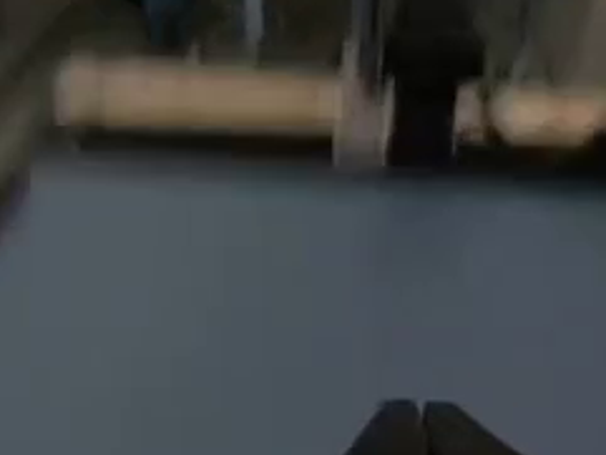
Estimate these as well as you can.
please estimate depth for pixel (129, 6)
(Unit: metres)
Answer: 3.680m
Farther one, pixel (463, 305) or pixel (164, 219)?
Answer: pixel (164, 219)
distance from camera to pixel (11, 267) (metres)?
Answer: 0.667m
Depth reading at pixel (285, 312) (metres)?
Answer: 0.612m
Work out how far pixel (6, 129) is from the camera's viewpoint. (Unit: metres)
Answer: 2.755m
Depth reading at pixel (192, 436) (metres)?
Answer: 0.512m
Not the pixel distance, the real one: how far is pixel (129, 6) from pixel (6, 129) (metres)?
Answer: 1.144m
